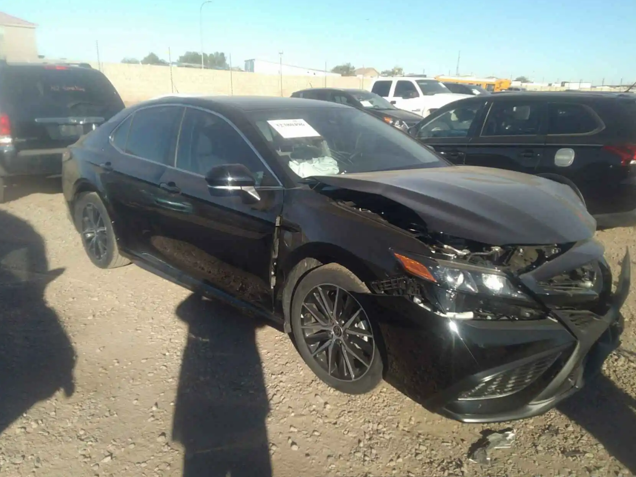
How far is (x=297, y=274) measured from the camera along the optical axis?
3.05 metres

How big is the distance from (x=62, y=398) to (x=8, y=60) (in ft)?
21.5

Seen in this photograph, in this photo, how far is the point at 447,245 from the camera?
2534 mm

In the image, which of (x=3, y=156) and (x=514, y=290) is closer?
(x=514, y=290)

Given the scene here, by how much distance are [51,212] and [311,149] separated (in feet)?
16.1

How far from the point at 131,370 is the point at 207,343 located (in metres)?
0.53

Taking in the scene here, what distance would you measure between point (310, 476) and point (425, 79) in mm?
17682

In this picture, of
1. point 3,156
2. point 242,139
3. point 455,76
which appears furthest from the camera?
point 455,76

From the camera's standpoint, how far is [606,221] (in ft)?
16.8

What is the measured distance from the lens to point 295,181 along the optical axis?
320 cm

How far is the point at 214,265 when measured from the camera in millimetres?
3620

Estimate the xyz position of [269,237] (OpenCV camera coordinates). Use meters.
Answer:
(-0.30, -0.01, 3.19)

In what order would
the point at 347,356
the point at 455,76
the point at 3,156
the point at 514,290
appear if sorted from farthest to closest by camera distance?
the point at 455,76, the point at 3,156, the point at 347,356, the point at 514,290

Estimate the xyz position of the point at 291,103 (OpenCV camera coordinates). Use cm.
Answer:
(-20, -104, 406)

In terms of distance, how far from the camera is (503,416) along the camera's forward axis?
236cm

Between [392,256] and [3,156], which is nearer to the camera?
[392,256]

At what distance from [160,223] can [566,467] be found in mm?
3095

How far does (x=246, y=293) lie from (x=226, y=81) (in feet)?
103

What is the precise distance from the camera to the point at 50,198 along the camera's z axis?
7820 mm

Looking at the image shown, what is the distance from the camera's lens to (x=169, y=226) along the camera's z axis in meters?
3.93

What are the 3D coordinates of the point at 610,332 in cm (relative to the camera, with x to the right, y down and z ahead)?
(149, 48, 265)

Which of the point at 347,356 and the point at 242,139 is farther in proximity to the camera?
the point at 242,139

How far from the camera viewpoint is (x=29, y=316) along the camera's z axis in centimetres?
403
